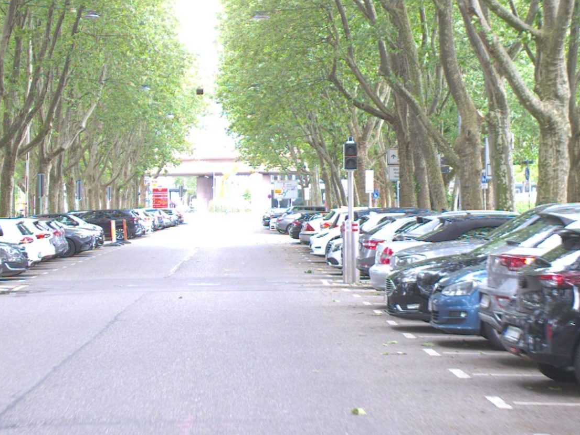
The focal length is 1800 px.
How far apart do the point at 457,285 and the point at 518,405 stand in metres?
6.03

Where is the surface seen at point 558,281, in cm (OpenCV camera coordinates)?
(218, 52, 1464)

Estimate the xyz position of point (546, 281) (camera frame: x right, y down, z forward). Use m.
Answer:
(2.10, 0.52, 14.77)

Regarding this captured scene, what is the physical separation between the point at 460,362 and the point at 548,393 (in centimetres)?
297

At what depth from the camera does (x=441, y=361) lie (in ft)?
58.8

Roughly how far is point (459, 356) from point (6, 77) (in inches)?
2456

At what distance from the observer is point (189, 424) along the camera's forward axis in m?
12.8

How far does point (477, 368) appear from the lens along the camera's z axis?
17253mm

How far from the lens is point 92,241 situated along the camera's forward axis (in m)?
61.4

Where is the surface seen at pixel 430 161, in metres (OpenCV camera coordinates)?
(6.01, -2.36, 77.18)

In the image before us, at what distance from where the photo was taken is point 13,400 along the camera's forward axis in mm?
14482

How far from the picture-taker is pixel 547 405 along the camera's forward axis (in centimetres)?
1402

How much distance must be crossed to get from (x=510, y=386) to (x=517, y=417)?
234 cm

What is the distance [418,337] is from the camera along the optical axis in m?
21.0

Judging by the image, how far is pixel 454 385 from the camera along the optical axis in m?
15.4

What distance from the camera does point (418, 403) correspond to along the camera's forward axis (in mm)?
14101
